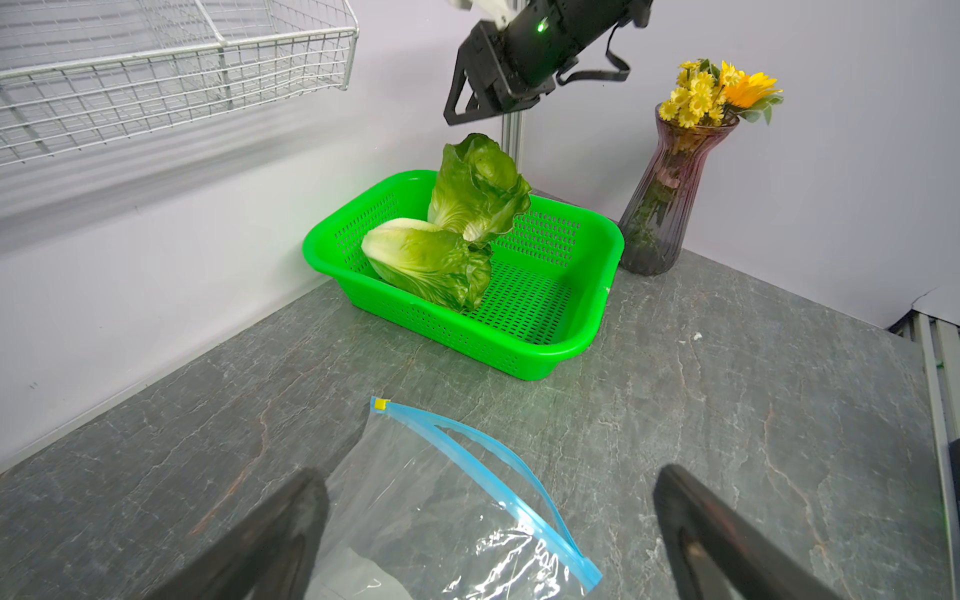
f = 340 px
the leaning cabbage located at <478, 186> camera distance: 415 mm
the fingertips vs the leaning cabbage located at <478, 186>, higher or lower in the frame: lower
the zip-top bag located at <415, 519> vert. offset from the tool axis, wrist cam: down by 216 mm
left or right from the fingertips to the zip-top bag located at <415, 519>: left
